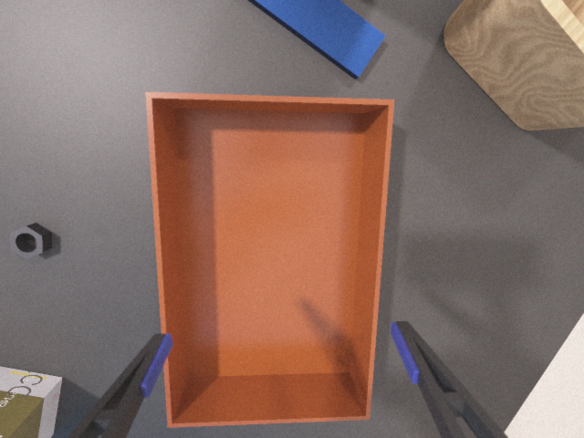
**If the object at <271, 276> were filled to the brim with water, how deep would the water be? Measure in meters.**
Approx. 0.036 meters.

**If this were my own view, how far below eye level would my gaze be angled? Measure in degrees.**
Approx. 77°.

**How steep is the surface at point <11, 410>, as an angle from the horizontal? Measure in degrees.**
Approx. 90°.

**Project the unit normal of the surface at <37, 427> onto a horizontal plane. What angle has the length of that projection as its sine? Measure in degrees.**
Approx. 90°.

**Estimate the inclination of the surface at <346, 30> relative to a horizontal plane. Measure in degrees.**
Approx. 0°.

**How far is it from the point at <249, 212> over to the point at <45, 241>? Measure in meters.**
Approx. 0.111 meters.

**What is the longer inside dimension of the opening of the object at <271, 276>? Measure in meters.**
Approx. 0.159 meters.

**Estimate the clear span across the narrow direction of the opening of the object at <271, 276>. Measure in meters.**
Approx. 0.102 meters.

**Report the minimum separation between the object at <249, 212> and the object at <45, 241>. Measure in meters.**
Approx. 0.068 meters.

